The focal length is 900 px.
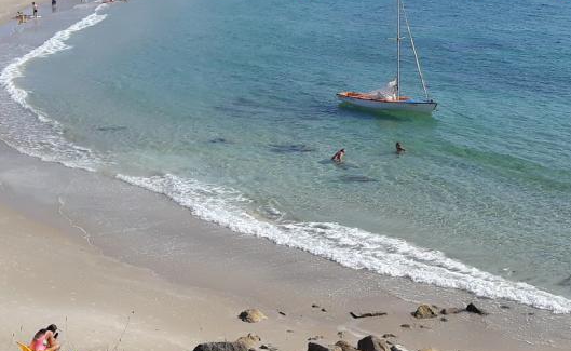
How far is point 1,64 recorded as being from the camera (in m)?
47.0

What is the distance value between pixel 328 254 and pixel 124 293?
190 inches

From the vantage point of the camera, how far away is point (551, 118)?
34.3 metres

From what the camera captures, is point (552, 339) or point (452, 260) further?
point (452, 260)

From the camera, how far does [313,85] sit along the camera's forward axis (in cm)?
4197

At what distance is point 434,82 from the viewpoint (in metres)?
43.3

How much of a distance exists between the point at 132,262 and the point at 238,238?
275 cm

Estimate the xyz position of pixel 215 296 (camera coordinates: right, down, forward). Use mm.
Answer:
(-1421, 2509, 18811)

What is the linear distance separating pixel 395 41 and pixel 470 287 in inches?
1516

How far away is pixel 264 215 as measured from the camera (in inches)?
942

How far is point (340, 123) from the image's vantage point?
3453 cm

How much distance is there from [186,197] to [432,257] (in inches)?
309

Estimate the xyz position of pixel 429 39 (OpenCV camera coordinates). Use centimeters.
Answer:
(937, -883, 5795)

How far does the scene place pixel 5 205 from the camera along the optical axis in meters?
24.6

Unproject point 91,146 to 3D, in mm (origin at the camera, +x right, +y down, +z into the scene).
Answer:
(-6495, -972, 31242)

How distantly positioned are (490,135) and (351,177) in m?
7.26

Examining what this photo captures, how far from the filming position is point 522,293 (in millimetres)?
18595

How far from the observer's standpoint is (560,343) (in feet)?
54.1

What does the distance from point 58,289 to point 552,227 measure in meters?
12.0
